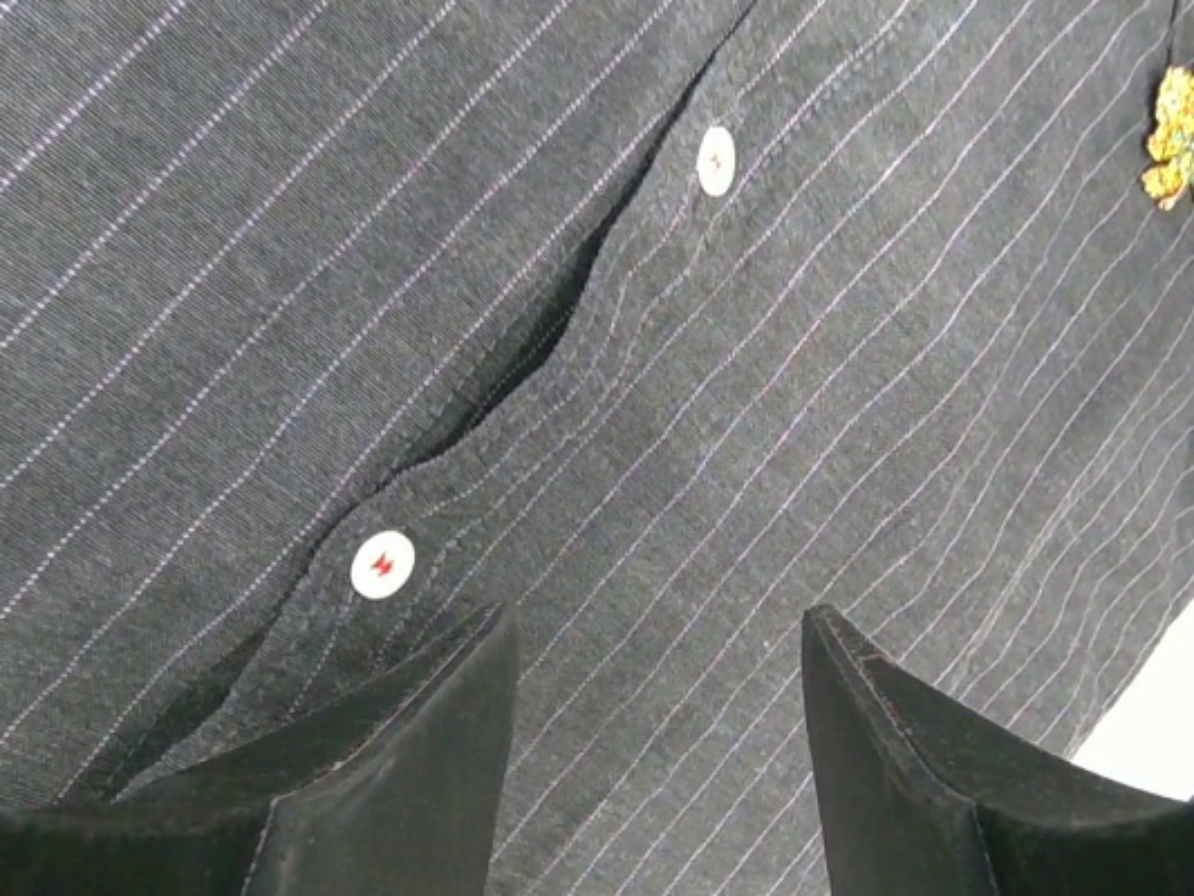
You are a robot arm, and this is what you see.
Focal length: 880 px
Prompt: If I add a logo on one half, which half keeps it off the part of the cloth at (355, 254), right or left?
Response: right

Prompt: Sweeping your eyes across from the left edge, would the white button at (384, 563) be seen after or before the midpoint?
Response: before

